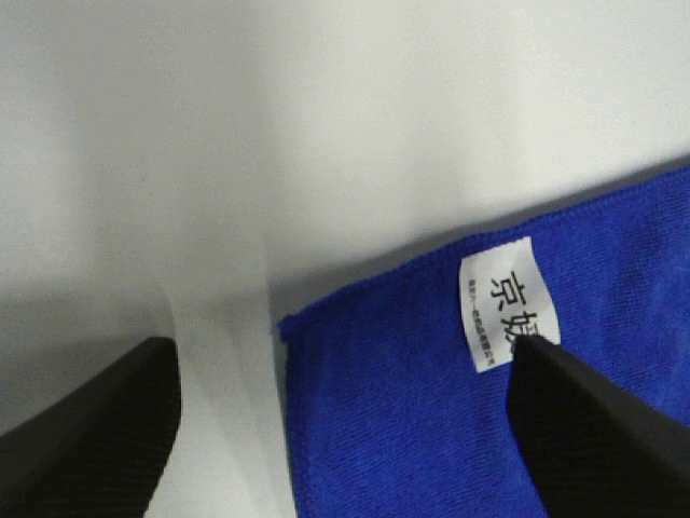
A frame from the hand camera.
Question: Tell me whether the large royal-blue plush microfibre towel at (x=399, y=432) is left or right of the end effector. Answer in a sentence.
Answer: Relative to the gripper, the large royal-blue plush microfibre towel at (x=399, y=432) is on the right.

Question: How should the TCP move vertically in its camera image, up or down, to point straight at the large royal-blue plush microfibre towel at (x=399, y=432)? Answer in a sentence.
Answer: In the gripper's camera frame, the direction toward the large royal-blue plush microfibre towel at (x=399, y=432) is down.

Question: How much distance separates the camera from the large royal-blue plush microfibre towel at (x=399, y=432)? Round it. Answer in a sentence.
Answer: Looking through the camera, the large royal-blue plush microfibre towel at (x=399, y=432) is about 6 inches away.

